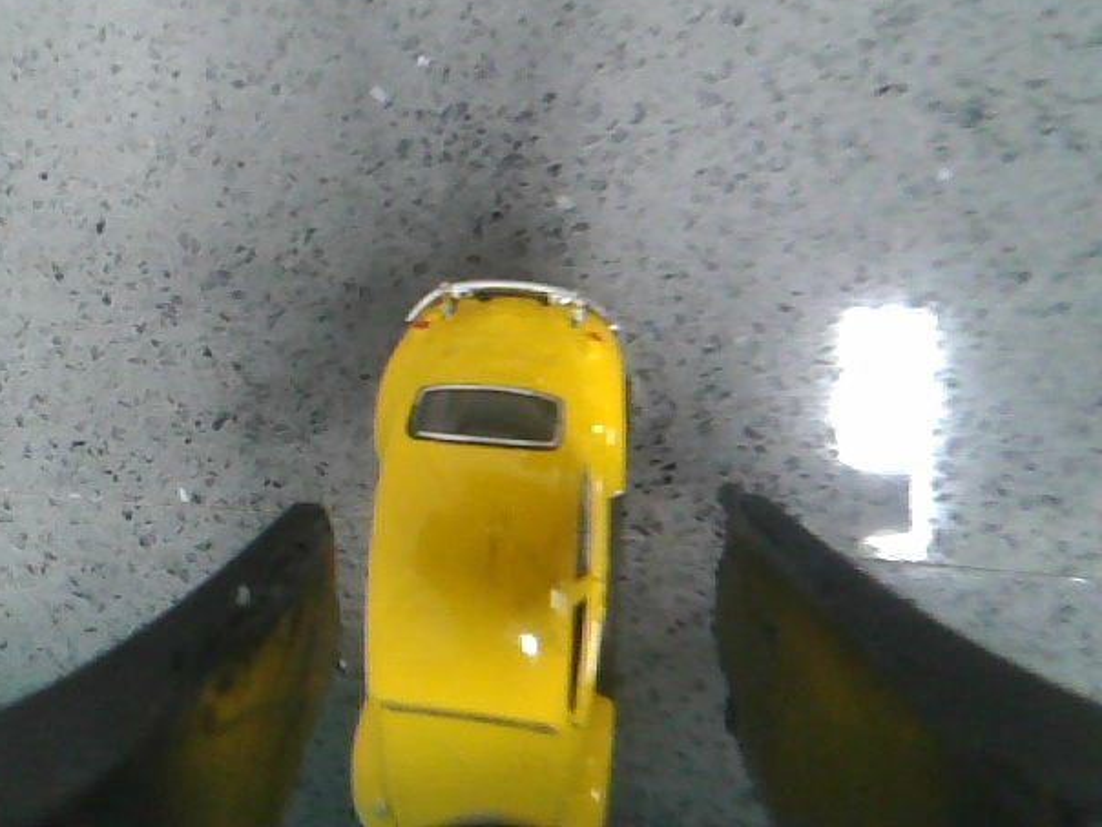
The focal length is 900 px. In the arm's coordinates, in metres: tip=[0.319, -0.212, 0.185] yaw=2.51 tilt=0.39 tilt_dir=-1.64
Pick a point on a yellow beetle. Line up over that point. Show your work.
Yellow beetle: pixel (488, 727)
Going straight down, the gripper lands at: (530, 584)
Offset right in the image ≈ -0.005 m
Offset up in the image ≈ -0.021 m
Image right, in the arm's axes = (cos(yaw), sin(yaw)) = (cos(2.51), sin(2.51)) = (-0.807, 0.590)
Image up, in the arm's axes = (-sin(yaw), cos(yaw)) = (-0.590, -0.807)
Move = offset right · image right + offset up · image up = -0.005 · (-0.807, 0.590) + (-0.021) · (-0.590, -0.807) = (0.016, 0.014) m
New position = tip + move = (0.319, -0.212) + (0.016, 0.014) = (0.335, -0.198) m
Distance to move = √(0.016² + 0.014²) = 0.021 m
Lined up before the move (within 0.02 m)? 0.021 ≥ 0.02, so no
